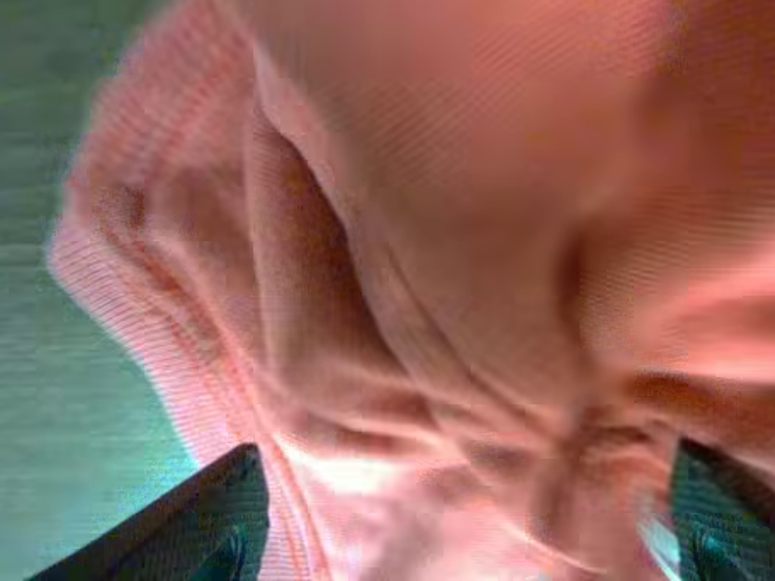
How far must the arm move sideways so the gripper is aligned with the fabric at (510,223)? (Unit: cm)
0.8 cm right
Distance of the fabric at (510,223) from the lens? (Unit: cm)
~10.1 cm
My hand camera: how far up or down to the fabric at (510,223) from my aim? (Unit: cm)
3.6 cm up
